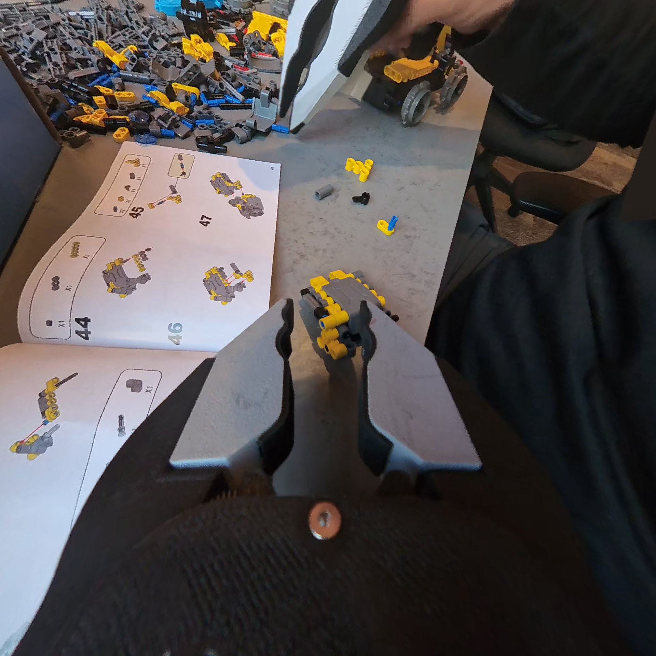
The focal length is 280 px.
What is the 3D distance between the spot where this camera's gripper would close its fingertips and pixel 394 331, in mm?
55

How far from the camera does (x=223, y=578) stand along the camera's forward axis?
0.141 feet

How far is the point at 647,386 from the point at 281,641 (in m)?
0.193

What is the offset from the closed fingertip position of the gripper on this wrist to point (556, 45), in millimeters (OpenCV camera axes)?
(181, -209, 66)

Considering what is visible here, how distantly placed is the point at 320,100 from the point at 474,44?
0.139m

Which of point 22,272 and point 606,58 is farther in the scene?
point 606,58

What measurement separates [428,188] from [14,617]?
365 mm

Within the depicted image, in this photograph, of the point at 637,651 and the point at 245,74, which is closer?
the point at 637,651

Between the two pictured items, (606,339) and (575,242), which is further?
(575,242)

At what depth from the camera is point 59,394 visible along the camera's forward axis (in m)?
0.125

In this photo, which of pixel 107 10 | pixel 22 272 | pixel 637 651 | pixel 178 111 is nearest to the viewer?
pixel 637 651

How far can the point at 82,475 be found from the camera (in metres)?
0.117

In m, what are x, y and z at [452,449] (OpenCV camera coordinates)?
(0.030, 0.029, 0.066)

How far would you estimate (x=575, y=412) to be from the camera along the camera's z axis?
0.155 m

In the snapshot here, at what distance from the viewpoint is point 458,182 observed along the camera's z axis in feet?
0.927

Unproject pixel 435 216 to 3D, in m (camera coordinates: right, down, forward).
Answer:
(0.099, -0.103, 0.254)

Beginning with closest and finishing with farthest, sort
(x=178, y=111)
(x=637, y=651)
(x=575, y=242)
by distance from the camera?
(x=637, y=651) < (x=575, y=242) < (x=178, y=111)

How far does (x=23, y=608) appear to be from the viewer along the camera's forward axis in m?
0.102

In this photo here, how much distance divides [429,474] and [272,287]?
0.509 ft

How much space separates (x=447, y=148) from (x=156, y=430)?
0.372 metres

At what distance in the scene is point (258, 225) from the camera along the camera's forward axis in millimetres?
209

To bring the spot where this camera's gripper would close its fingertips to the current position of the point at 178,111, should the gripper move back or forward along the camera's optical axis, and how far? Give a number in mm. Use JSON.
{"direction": "forward", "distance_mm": 97}

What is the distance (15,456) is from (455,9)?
368mm

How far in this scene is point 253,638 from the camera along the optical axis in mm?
38

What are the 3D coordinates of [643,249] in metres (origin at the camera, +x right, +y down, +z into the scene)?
(0.188, -0.047, 0.164)

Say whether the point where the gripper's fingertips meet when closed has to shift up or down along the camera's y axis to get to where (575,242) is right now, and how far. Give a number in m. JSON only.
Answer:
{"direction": "up", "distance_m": 0.047}

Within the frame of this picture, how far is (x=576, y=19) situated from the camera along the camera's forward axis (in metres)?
0.205
